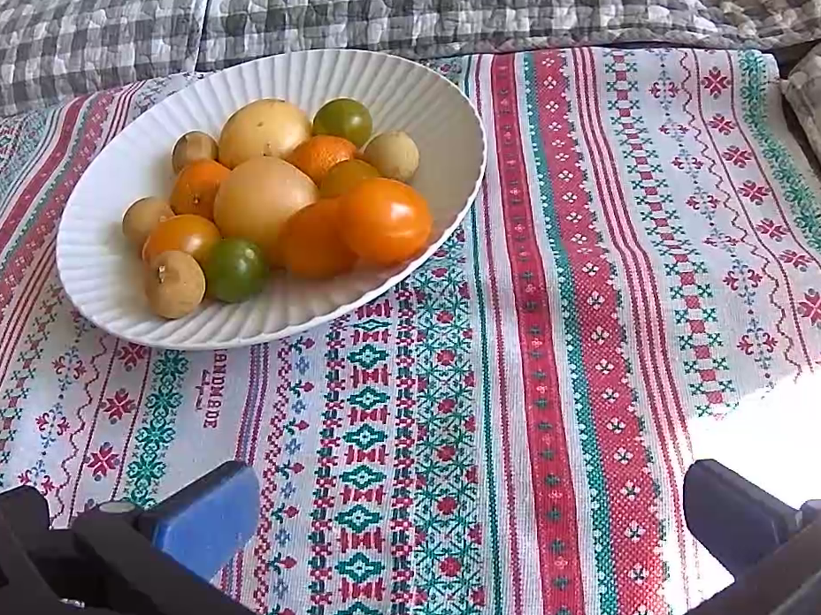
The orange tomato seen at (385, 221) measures 1.3 inches across.
